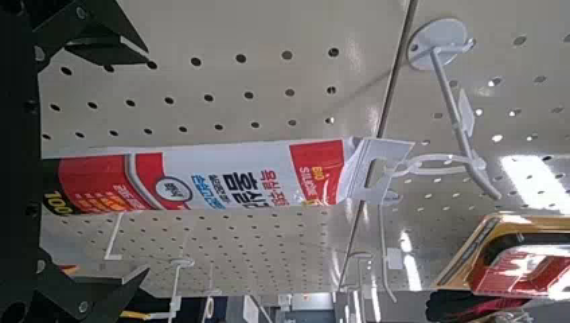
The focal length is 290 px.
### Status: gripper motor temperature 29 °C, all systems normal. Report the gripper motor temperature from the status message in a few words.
29 °C

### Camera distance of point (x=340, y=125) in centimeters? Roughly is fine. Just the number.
23

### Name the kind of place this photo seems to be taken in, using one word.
store

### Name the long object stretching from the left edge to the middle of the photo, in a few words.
red and white tube

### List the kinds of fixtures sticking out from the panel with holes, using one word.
hooks

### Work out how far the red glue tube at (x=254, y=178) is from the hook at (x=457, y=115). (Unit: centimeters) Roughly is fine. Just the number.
10

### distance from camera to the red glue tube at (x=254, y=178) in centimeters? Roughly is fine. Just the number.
12

